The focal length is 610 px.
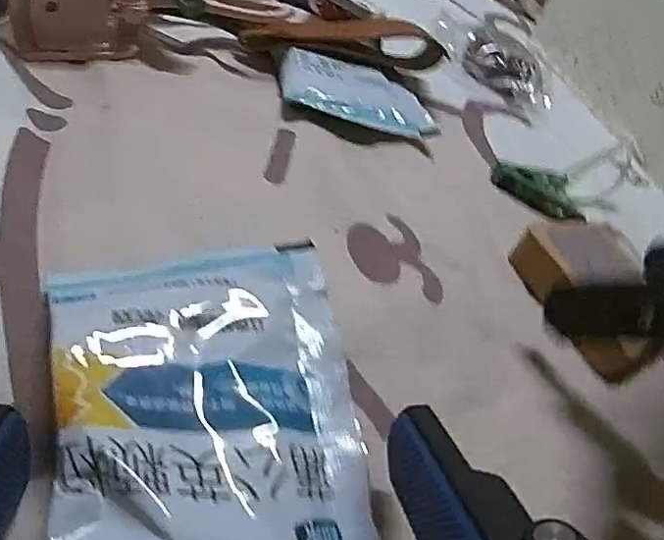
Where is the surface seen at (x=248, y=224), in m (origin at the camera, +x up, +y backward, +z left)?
(0.013, -0.177, 0.025)

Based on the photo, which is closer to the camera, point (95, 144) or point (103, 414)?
point (103, 414)

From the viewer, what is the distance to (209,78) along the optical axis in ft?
0.768

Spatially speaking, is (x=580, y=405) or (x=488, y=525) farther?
(x=580, y=405)

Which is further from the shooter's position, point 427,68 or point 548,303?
point 427,68

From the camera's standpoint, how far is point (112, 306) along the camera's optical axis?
12.2 cm

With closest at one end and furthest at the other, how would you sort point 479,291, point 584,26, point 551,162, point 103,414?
point 103,414
point 479,291
point 551,162
point 584,26

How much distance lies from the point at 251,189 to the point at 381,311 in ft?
0.188

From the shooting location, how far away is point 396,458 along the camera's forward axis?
0.380 ft

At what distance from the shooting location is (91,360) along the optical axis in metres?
0.111

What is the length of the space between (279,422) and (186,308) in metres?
0.032

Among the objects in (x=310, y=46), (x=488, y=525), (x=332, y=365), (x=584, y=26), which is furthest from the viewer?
(x=584, y=26)

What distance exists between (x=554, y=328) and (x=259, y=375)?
10.4 centimetres

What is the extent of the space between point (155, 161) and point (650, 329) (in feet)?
0.510

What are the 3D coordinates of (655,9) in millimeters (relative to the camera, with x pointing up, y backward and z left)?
(189, -381, -256)

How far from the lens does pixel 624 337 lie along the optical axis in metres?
0.160

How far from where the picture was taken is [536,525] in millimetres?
81

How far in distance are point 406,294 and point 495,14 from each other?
429mm

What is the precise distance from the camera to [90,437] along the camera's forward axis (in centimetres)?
10.0

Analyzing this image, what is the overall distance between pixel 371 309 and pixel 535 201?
0.440ft

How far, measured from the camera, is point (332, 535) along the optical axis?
0.359ft

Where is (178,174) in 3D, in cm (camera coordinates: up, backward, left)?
(3.0, -18.2, 4.7)

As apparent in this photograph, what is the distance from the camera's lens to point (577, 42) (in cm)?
45.7
